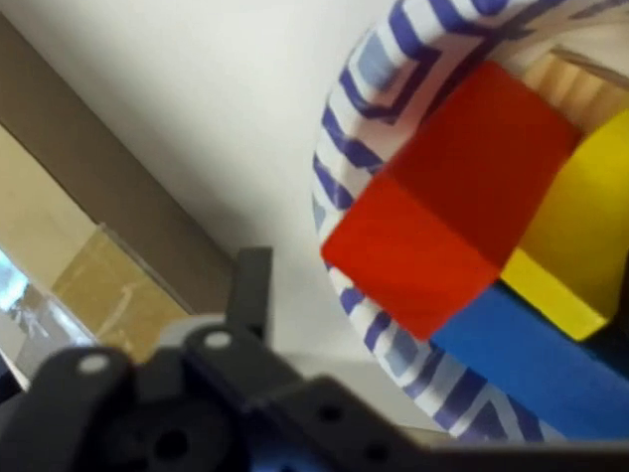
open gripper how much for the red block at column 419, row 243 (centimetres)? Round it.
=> Close to 3 centimetres.
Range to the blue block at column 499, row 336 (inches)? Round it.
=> 7 inches, roughly.
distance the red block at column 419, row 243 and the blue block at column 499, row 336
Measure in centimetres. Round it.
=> Around 4 centimetres.
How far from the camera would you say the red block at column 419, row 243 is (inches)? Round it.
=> That's 6 inches.
